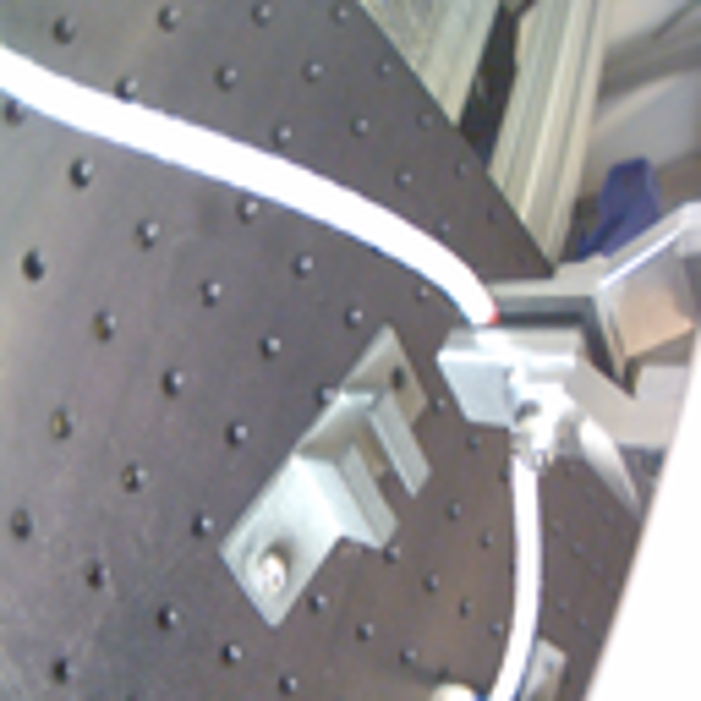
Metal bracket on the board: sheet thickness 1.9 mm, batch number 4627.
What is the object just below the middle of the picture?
It is a silver-grey metal bracket with two upright tabs.
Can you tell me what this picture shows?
It shows a dark board full of evenly spaced holes, with a metal bracket fixed to it and a white cable or tube running to a metal assembly on the right.
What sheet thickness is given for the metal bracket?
The bracket's sheet thickness is given as 1.9 mm.
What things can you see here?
A perforated dark board, metal brackets, white cables or tubes, a screw and something blue.
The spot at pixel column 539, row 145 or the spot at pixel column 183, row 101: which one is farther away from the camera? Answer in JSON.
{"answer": "spot at pixel column 539, row 145"}
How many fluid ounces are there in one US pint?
16 US fluid ounces
